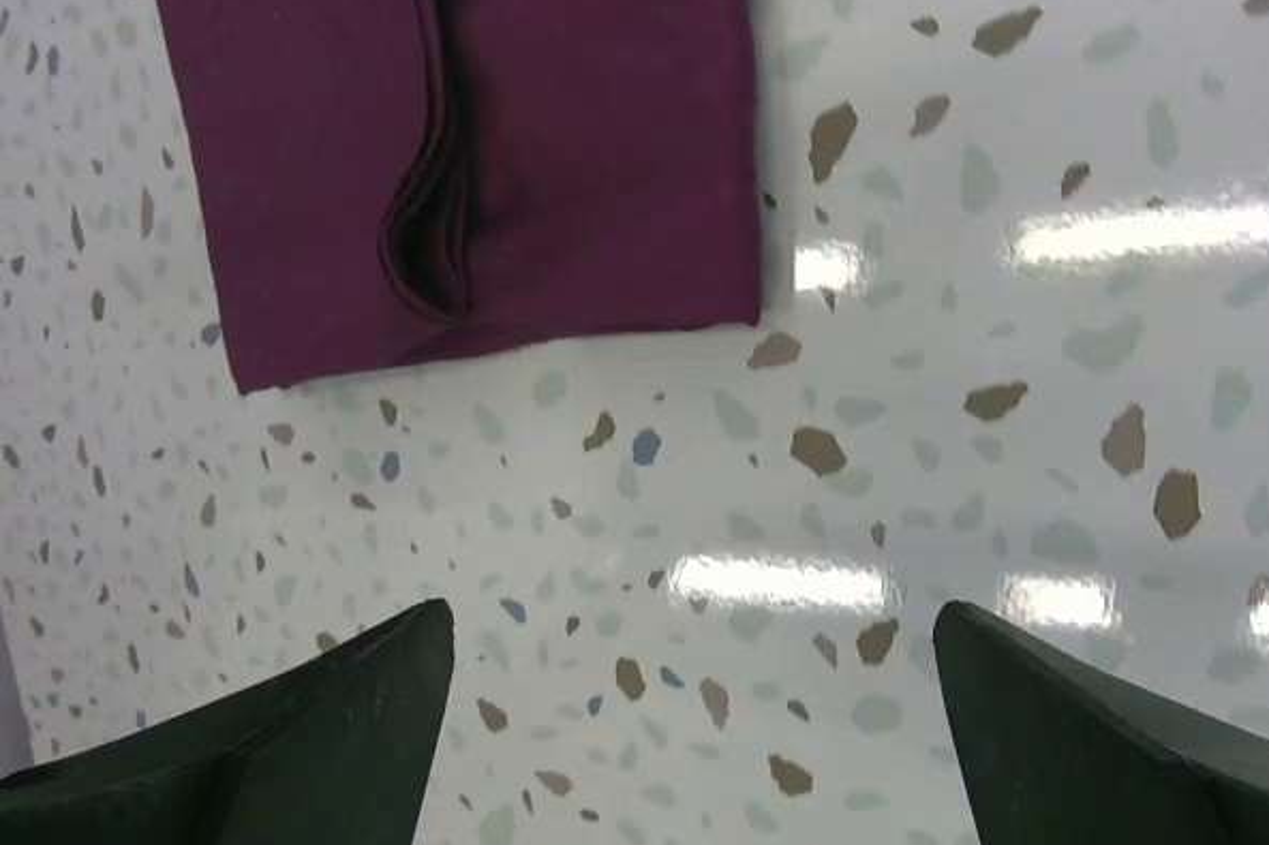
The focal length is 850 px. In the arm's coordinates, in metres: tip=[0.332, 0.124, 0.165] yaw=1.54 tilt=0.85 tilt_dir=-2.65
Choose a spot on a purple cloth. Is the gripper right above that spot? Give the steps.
Purple cloth: pixel (444, 172)
Going straight down, the gripper lands at: (922, 505)
Gap right in the image ≈ -0.171 m
Gap up in the image ≈ 0.116 m
Image right, in the arm's axes = (cos(yaw), sin(yaw)) = (cos(1.54), sin(1.54)) = (0.031, 1.000)
Image up, in the arm's axes = (-sin(yaw), cos(yaw)) = (-1.000, 0.031)
Move = gap right × image right + gap up × image up = -0.171 × (0.031, 1.000) + 0.116 × (-1.000, 0.031) = (-0.121, -0.167) m
Target = tip + move = (0.332, 0.124) + (-0.121, -0.167) = (0.211, -0.043) m
Distance to move = √((-0.121)² + (-0.167)²) = 0.206 m
Lined up (within 0.02 m)? 0.206 ≥ 0.02, so no
